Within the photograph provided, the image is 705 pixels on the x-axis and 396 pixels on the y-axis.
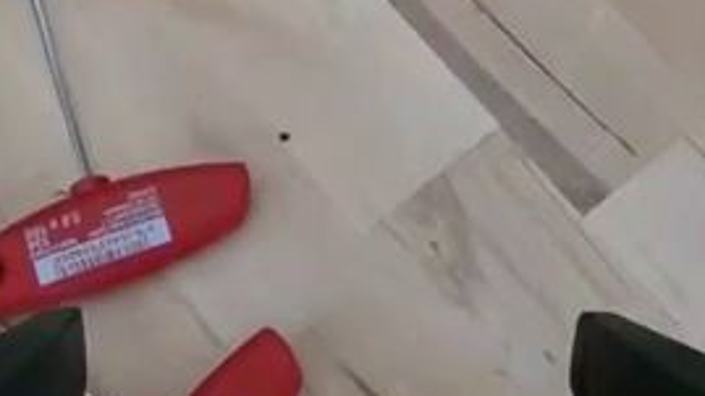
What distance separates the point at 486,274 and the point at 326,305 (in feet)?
0.133

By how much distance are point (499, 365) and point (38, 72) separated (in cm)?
14.2

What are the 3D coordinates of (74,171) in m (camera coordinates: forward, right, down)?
(0.216, -0.074, -0.007)

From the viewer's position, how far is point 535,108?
0.737ft

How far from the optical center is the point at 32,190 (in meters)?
0.215

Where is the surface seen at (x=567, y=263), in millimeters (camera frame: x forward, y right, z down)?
(217, 52, 16)

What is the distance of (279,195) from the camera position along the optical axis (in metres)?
0.217

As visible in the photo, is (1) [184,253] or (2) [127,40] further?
(2) [127,40]

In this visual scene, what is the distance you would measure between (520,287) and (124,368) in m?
0.100

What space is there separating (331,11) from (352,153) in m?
0.039

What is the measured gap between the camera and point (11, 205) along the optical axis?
21.4cm

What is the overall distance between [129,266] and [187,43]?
0.064 m

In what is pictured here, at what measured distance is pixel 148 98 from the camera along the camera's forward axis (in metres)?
0.221

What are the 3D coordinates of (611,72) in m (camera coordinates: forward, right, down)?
(0.227, 0.066, -0.032)

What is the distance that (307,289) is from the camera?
0.213 m

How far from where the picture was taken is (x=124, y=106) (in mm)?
220

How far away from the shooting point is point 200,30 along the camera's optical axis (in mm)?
225

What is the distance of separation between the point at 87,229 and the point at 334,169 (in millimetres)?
64

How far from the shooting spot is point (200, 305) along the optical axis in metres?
0.211
